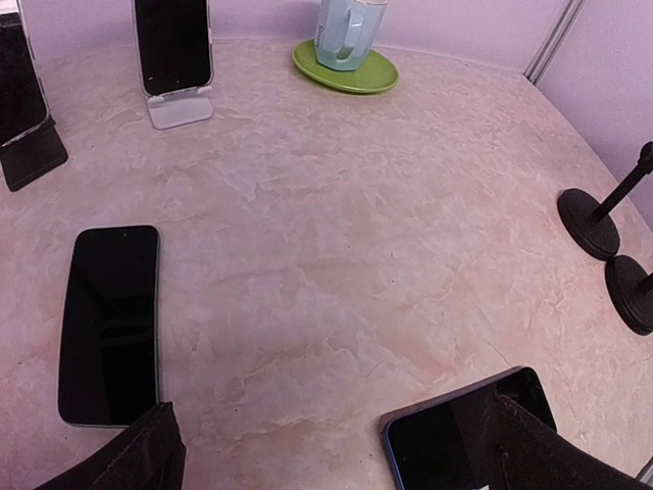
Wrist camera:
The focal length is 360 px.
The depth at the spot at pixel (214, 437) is one hundred ninety millimetres.
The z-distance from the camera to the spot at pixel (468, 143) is four hundred twenty-nine millimetres.
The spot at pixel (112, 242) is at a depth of two hundred thirty-eight millimetres.
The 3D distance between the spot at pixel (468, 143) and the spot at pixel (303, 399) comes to three hundred seventy millimetres.
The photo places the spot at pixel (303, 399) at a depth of two hundred sixteen millimetres.
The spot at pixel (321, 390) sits two hundred twenty-three millimetres from the camera.
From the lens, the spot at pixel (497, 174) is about four hundred six millimetres away.
